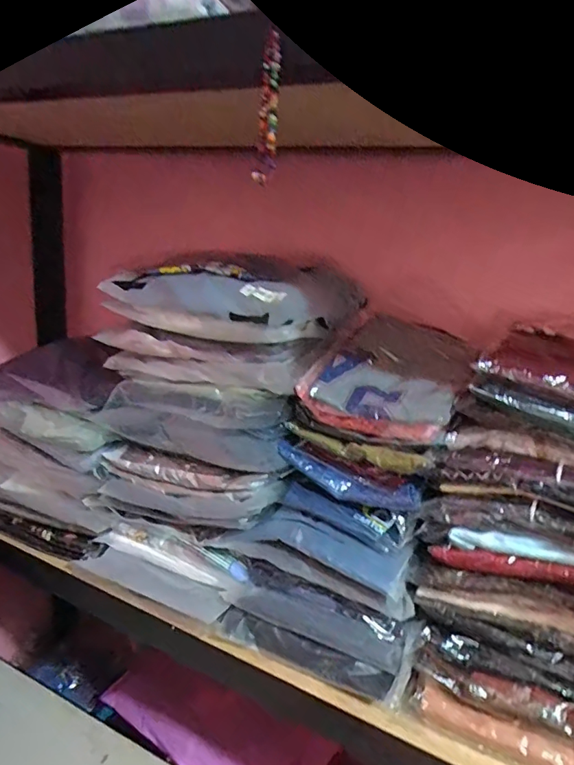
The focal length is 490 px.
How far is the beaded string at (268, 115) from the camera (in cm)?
43.2
